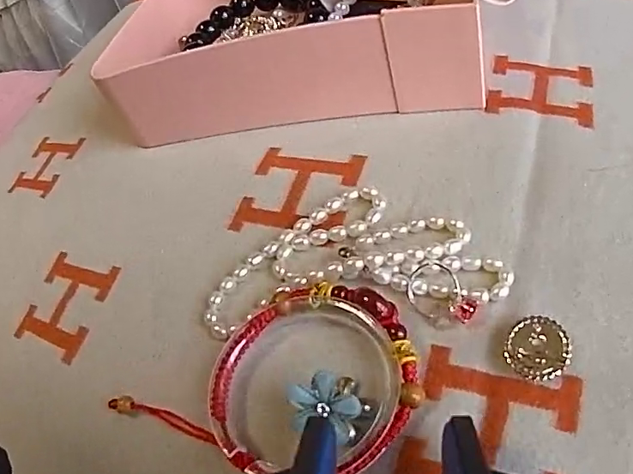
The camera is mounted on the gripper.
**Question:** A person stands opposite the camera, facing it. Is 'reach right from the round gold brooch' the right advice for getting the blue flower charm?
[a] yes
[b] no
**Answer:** [a] yes

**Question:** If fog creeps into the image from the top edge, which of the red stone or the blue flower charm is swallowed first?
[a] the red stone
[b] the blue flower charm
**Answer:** [a] the red stone

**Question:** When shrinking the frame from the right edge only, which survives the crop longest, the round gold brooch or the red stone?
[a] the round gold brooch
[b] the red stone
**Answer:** [b] the red stone

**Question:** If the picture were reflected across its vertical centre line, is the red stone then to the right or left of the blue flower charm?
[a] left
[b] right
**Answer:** [a] left

